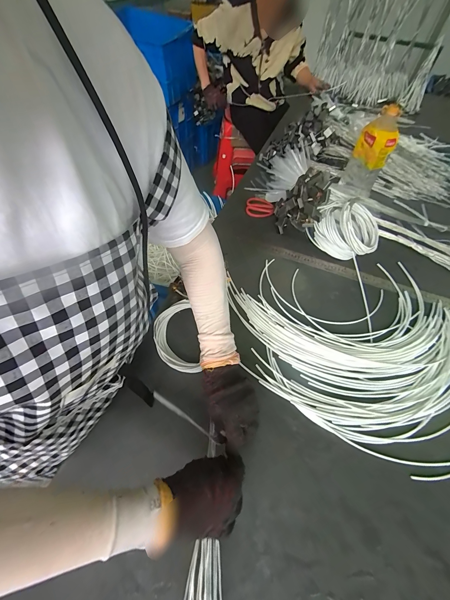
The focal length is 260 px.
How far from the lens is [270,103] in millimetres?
1471

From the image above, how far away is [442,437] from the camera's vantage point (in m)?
0.527

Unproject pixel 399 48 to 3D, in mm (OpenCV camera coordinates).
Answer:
(1057, -1525, 1580)

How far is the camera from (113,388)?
0.395m

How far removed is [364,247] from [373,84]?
4.820ft

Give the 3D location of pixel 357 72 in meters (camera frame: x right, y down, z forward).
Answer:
(0.823, -1.408, 1.611)

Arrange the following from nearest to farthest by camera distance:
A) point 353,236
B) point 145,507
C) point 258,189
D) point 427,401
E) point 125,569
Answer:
point 145,507
point 125,569
point 427,401
point 353,236
point 258,189

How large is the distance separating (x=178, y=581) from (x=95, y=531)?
22.1 cm

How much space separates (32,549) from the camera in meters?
0.224

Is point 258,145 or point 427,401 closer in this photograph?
point 427,401

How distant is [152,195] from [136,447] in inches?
17.81

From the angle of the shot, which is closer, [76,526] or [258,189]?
[76,526]

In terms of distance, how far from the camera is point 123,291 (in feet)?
0.792

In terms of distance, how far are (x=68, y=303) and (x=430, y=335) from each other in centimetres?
79.5

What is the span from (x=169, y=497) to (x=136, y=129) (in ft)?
1.269

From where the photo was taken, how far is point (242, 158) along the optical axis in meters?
1.716

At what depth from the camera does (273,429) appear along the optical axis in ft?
1.652

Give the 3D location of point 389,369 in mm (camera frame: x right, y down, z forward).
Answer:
(365, 154, 579)

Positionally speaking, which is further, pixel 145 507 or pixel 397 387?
pixel 397 387

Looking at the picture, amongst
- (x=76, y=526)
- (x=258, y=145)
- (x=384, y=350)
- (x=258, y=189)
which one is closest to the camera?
(x=76, y=526)

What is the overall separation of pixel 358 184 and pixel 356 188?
0.112ft

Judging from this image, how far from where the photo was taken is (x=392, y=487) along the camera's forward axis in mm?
473

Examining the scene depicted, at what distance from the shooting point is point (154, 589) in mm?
374
